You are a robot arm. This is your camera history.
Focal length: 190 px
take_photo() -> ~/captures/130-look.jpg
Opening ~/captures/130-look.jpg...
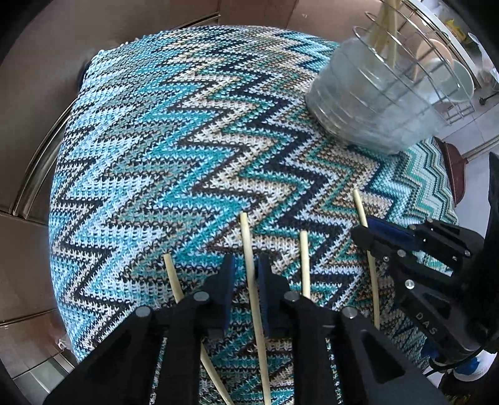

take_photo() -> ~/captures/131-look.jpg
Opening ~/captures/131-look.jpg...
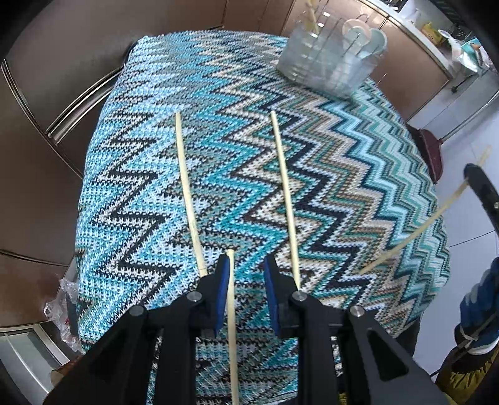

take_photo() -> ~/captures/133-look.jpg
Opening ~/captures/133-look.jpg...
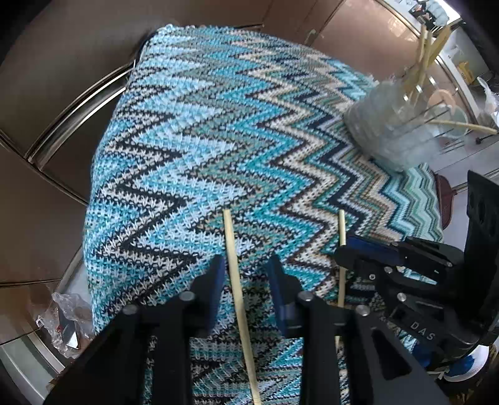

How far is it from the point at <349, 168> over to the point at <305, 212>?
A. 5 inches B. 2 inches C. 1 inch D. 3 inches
D
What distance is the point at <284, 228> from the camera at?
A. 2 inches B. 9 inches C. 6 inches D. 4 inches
C
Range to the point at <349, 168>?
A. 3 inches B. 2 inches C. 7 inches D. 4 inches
C
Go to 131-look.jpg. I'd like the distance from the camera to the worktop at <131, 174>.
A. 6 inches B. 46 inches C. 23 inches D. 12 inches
A
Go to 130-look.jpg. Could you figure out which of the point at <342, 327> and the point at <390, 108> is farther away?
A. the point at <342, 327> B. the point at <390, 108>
B
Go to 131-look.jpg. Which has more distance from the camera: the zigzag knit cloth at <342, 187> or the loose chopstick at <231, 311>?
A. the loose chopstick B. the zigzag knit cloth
B
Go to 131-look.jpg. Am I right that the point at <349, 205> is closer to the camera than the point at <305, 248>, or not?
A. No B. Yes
A
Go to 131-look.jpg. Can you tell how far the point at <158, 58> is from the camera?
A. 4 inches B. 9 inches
B
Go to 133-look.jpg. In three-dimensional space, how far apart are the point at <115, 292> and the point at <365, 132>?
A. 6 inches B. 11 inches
B
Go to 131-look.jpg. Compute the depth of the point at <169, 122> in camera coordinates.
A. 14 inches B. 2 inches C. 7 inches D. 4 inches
C
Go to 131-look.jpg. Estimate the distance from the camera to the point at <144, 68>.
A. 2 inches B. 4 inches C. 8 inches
C
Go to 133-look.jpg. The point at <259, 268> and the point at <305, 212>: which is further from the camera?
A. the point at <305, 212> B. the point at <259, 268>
A
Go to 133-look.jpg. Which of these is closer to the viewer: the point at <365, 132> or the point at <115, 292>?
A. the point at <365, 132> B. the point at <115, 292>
B
